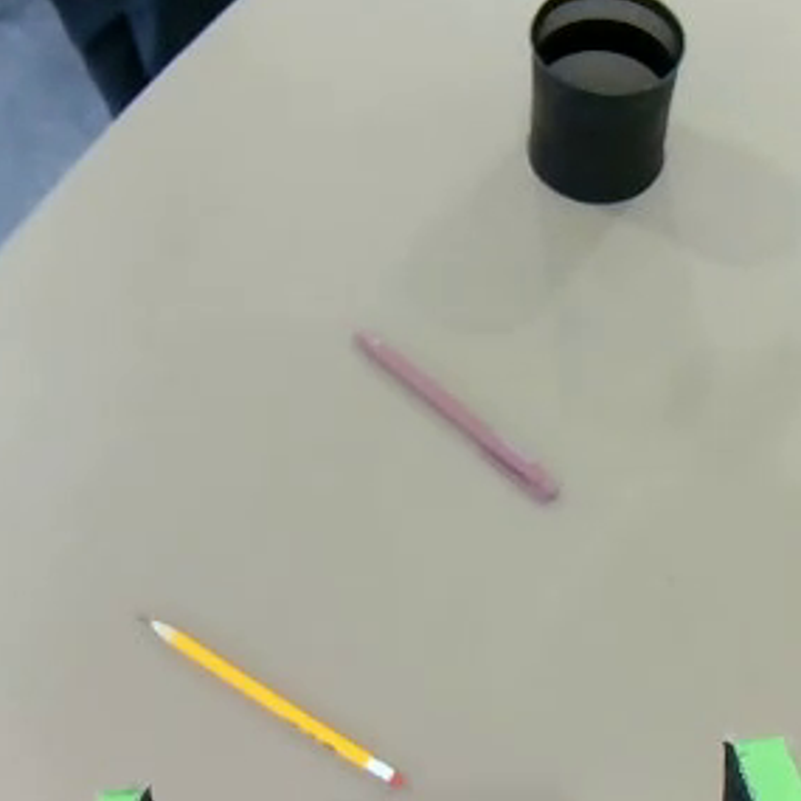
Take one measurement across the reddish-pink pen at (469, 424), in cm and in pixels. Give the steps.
True span ≈ 14.0 cm
Edge pixels: (361, 332), (554, 496)
Span in pixels = √((554 - 361)² + (496 - 332)²) = 253 px
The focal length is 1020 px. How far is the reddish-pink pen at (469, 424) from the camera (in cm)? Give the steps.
Depth = focal length × true span / span in pixels = 1020 × 14.0 / 253 = 56.4 cm
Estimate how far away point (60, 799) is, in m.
0.491
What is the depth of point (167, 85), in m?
0.625
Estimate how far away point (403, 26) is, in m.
0.625
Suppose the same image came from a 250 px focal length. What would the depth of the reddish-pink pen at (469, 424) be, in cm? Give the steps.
Depth = focal length × true span / span in pixels = 250 × 14.0 / 253 = 13.8 cm
